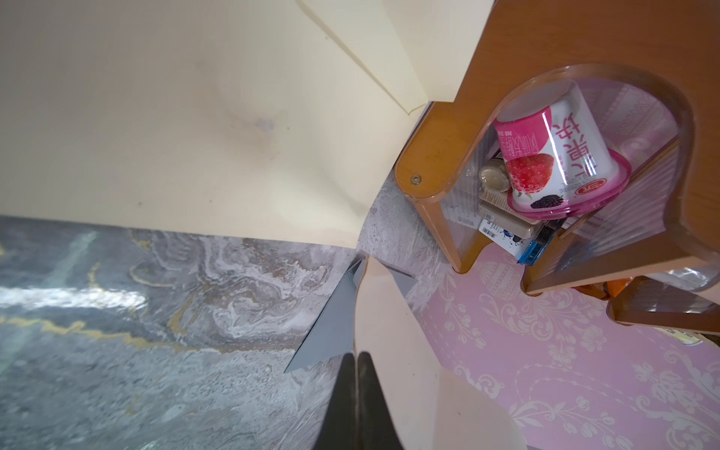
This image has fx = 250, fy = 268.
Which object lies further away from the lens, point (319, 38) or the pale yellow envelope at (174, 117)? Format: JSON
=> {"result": "point (319, 38)"}
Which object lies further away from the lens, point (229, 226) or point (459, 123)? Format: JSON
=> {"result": "point (459, 123)"}
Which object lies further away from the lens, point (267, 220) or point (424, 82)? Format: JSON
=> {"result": "point (424, 82)"}
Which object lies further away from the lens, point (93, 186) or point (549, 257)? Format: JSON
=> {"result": "point (549, 257)"}
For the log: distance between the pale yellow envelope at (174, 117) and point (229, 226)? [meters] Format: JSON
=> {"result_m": 0.043}
